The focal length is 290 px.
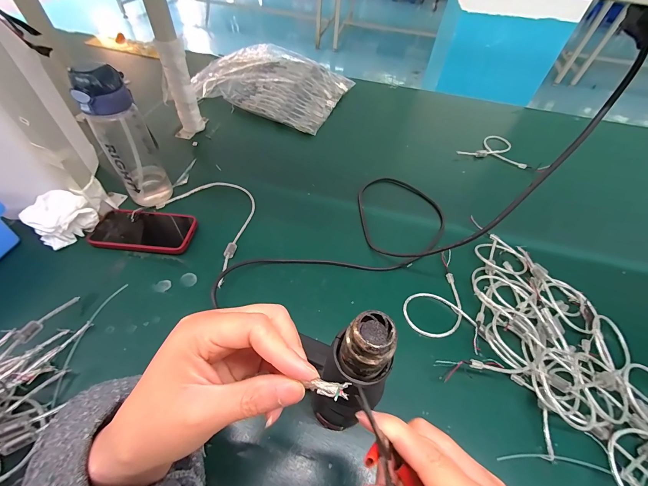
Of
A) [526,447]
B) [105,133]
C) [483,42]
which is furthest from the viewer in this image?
[483,42]

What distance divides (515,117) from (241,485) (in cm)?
182.1

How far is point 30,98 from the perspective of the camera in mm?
382

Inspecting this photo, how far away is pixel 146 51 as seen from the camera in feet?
3.092

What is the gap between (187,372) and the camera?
6.00 inches

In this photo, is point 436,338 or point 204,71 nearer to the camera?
point 436,338

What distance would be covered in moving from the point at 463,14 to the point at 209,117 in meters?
1.327

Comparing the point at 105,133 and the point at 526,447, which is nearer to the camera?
the point at 526,447

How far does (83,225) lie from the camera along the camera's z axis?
49.2 cm

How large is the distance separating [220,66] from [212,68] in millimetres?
28

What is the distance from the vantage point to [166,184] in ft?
1.814

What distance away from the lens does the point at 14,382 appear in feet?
1.006

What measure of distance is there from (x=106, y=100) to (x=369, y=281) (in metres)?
0.479

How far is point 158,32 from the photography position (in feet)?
1.862

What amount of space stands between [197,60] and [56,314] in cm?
100.8

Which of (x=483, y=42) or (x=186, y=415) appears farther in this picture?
(x=483, y=42)

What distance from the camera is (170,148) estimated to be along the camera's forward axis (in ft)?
2.106

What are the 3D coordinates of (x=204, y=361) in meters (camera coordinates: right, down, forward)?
(-0.064, 0.064, 0.156)

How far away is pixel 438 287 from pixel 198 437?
1.441ft

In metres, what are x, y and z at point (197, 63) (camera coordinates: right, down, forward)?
(-0.461, -0.652, 1.053)

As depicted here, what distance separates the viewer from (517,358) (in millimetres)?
405

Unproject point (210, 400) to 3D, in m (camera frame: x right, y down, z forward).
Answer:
(-0.058, 0.081, 0.148)

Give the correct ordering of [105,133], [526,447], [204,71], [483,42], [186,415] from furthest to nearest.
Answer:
[483,42] → [204,71] → [105,133] → [526,447] → [186,415]
